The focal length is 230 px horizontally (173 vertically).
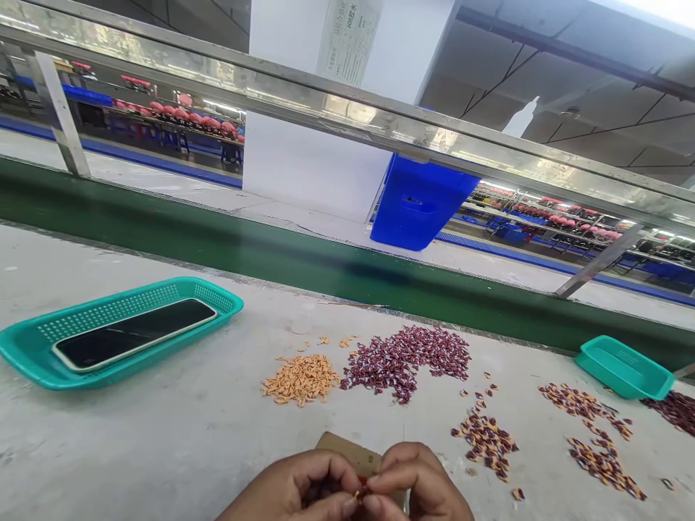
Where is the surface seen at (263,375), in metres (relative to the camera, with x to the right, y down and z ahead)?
(-0.120, 0.225, 0.358)

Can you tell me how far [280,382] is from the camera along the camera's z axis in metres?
0.351

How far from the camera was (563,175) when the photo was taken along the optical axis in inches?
13.10

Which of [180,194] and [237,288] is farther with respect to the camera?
[180,194]

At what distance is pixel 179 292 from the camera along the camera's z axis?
46.6cm

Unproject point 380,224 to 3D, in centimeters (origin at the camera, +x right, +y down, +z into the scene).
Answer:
(14.7, -20.1, 96.1)

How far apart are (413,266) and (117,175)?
4.212ft

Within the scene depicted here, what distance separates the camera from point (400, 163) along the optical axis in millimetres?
768

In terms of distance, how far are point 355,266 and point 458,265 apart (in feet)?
1.676

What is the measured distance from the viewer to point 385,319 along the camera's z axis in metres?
0.520

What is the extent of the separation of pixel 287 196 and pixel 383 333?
1.114m

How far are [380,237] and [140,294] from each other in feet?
2.577

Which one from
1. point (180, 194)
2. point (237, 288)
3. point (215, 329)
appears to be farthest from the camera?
point (180, 194)

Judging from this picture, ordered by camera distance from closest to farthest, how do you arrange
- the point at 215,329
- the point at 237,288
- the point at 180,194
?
the point at 215,329, the point at 237,288, the point at 180,194

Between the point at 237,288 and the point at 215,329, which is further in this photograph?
the point at 237,288

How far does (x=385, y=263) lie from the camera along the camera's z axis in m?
0.838

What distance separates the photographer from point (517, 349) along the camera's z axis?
51.8cm

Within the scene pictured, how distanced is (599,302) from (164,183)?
2.172 m

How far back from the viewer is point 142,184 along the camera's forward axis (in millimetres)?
1033

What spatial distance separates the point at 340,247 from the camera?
0.877 meters

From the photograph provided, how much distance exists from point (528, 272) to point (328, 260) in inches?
43.07

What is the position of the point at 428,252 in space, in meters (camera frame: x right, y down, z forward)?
(0.386, -0.048, 1.039)
